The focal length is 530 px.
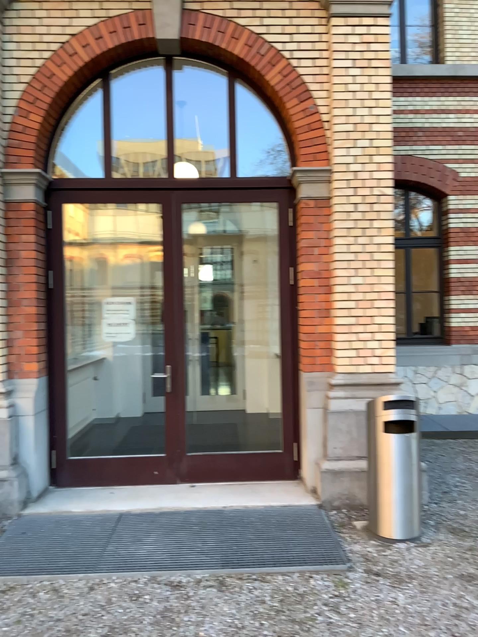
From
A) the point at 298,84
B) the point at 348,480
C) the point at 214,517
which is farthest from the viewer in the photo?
the point at 298,84

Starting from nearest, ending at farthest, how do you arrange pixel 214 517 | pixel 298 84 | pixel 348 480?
pixel 214 517 < pixel 348 480 < pixel 298 84

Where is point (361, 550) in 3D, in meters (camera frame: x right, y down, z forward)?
(0.82, 1.60, 3.55)

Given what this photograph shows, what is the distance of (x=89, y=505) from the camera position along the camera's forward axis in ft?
14.3

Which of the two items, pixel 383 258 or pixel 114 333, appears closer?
pixel 383 258

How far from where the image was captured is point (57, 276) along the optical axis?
4703 mm

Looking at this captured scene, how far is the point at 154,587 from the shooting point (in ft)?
10.3

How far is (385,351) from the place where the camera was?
457 centimetres

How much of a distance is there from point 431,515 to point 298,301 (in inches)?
81.0

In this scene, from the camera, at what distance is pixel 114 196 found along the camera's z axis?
16.1 ft

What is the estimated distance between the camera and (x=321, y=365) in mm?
4684

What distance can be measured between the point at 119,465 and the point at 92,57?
370 cm

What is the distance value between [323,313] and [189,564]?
231 centimetres

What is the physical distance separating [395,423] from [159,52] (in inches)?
147

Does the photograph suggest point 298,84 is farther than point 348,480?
Yes

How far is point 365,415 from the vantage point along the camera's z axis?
14.6ft

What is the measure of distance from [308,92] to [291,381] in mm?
2610

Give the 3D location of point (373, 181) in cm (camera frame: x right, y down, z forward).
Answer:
(118, -113, 461)

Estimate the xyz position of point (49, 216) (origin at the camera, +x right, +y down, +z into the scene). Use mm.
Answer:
(-1676, -847, 4719)

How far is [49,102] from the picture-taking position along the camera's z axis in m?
4.66

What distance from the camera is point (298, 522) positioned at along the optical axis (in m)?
3.97

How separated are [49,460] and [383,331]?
10.4 ft

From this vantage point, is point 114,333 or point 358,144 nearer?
point 358,144
